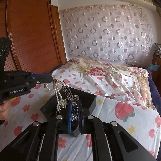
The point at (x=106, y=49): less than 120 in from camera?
yep
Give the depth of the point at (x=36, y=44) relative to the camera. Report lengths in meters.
0.796 m
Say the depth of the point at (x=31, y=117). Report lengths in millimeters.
221 mm
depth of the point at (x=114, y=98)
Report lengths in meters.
0.516 m
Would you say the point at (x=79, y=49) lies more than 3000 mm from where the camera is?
nope
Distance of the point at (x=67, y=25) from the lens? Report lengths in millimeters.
1676 mm
